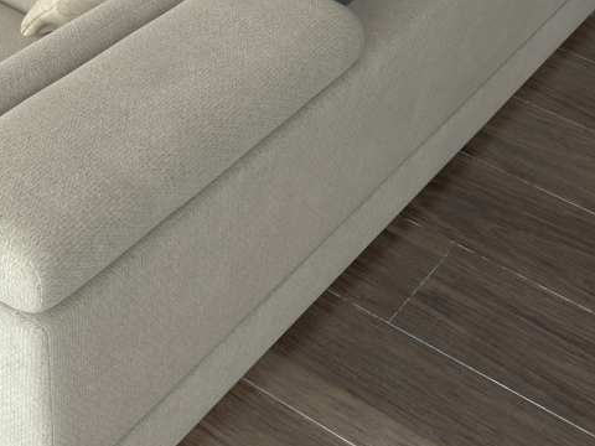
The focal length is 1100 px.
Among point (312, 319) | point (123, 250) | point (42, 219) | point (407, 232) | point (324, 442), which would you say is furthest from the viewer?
point (407, 232)

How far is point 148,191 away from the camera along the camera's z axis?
1380mm

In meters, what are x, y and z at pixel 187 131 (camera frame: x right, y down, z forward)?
(-0.15, -0.12, 1.45)

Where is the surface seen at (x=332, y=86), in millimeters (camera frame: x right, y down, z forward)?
(56, -218, 1758)

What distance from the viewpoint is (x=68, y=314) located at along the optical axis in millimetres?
1340

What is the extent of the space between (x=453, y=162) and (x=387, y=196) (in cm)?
44

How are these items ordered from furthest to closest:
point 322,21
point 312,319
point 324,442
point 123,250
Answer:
point 312,319
point 324,442
point 322,21
point 123,250

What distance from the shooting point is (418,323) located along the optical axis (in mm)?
2207

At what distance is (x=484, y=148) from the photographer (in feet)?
8.75

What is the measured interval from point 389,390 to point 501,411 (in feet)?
0.68

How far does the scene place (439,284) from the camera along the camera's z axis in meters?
2.30

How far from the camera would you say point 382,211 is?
2.24 metres

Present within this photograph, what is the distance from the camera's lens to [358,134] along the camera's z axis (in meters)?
1.92

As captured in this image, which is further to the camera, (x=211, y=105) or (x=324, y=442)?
(x=324, y=442)

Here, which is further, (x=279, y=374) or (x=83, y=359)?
(x=279, y=374)

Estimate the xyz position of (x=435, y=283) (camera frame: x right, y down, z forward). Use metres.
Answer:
(0.28, 0.12, 2.30)

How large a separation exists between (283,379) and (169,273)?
604 millimetres

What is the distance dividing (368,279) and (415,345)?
19cm

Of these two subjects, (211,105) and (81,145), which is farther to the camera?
(211,105)

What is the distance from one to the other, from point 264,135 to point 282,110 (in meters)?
0.04

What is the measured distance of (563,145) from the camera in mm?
2713

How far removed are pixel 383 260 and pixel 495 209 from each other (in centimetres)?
33

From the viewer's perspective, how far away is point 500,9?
231 centimetres
